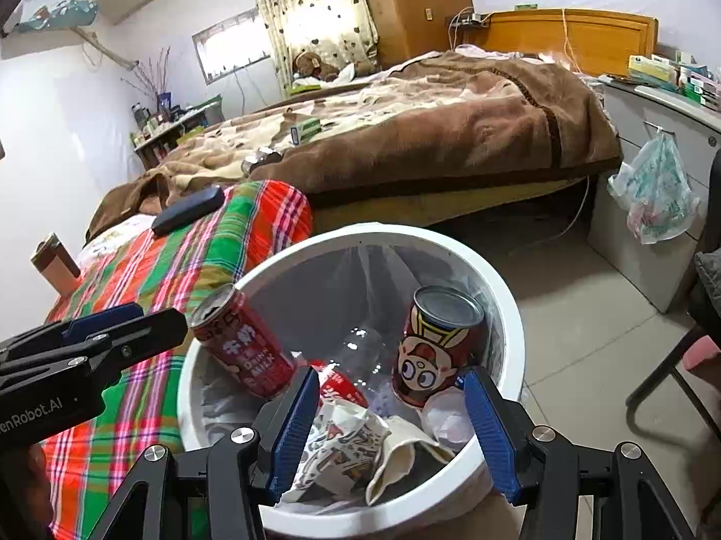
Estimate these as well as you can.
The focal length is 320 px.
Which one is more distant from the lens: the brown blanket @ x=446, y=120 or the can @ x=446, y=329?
The brown blanket.
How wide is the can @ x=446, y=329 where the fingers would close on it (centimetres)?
About 5.9 centimetres.
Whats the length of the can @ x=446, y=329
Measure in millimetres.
About 87 millimetres.
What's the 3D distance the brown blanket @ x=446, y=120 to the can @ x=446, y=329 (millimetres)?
About 631 millimetres.
